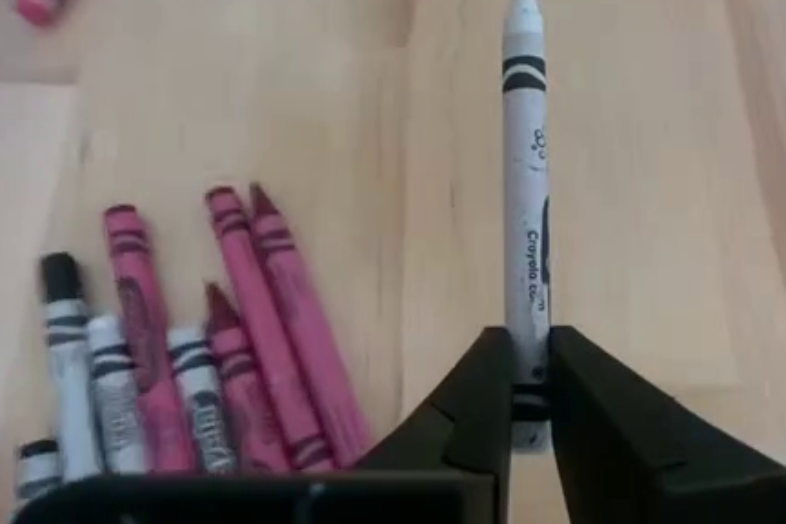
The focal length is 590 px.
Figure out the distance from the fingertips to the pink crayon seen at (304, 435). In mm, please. 63 millimeters.
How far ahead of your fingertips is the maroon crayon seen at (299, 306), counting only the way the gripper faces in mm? 35 millimeters.
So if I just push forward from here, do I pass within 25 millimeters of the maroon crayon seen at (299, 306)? No.
